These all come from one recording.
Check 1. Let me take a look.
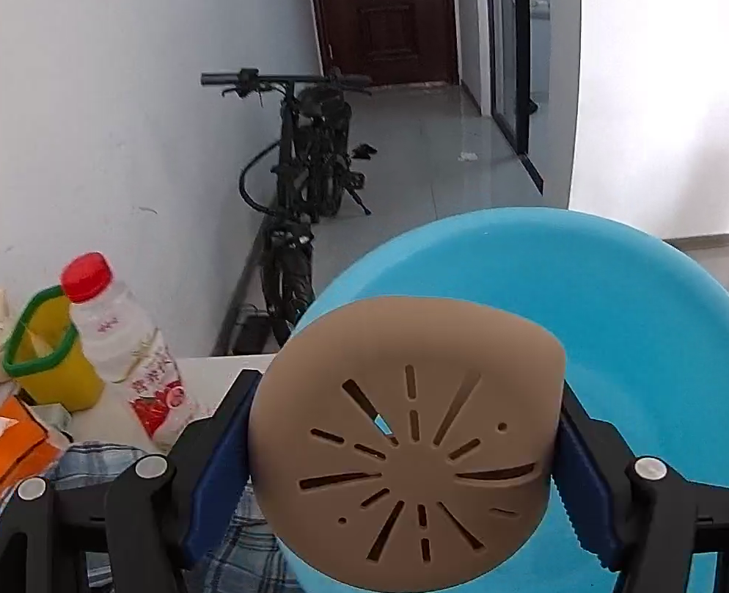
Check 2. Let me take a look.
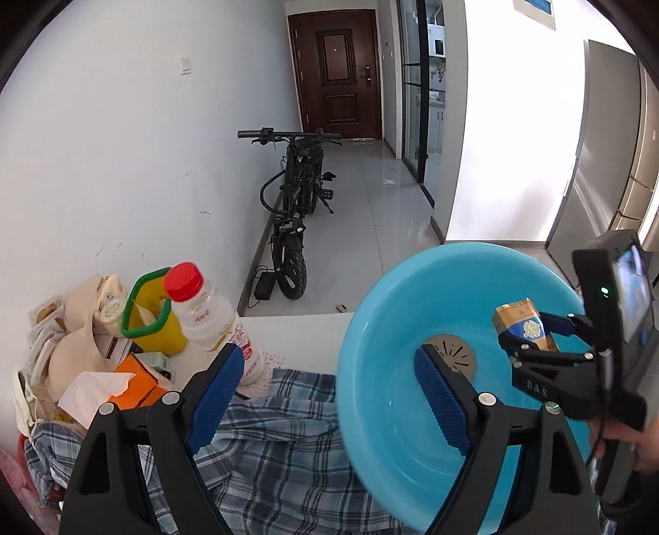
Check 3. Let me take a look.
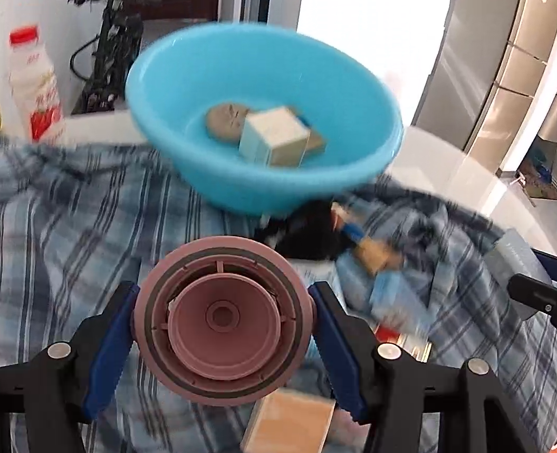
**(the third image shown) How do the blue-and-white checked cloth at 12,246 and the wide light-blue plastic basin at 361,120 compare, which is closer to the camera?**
the blue-and-white checked cloth

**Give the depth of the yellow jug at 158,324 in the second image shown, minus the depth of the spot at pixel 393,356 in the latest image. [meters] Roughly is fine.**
0.2 meters

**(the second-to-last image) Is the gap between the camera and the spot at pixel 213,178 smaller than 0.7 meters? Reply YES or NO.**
NO

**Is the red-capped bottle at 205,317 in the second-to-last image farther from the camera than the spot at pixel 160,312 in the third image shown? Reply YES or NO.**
YES

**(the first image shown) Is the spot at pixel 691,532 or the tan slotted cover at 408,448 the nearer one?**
the spot at pixel 691,532

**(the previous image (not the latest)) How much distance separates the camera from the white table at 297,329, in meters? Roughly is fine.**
0.4 meters

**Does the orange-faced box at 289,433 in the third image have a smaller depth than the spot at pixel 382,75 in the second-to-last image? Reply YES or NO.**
YES

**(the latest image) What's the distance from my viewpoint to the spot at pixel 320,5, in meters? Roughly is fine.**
1.3 meters

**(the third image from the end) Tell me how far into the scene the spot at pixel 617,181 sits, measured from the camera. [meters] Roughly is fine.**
1.4 meters

